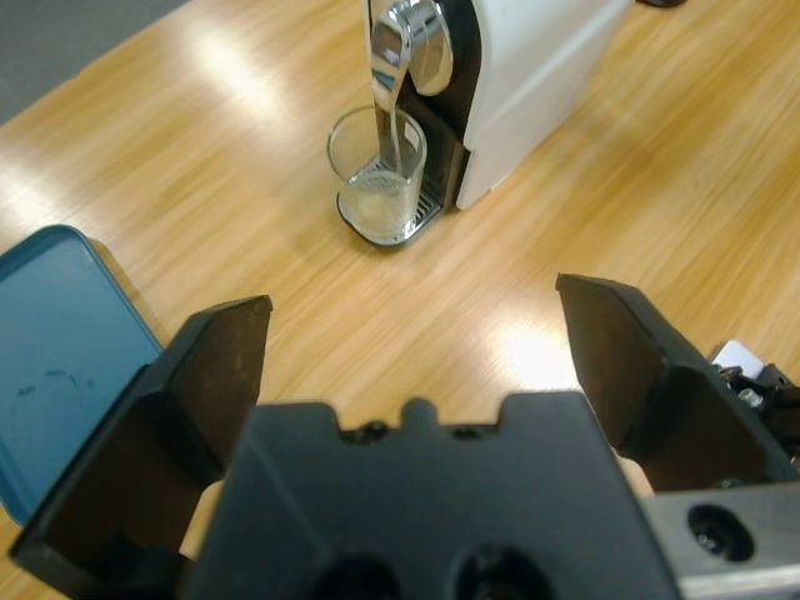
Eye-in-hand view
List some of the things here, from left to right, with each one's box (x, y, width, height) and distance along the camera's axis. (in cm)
- blue tray: [0, 226, 161, 298], 32.6 cm
- clear glass cup: [328, 106, 100, 138], 34.4 cm
- white coffee machine: [365, 0, 267, 239], 21.3 cm

